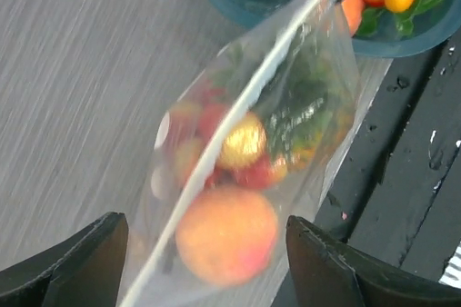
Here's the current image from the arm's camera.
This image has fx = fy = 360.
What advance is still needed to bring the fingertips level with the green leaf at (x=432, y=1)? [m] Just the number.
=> 0.239
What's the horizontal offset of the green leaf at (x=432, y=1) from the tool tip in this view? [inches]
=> right: 7.9
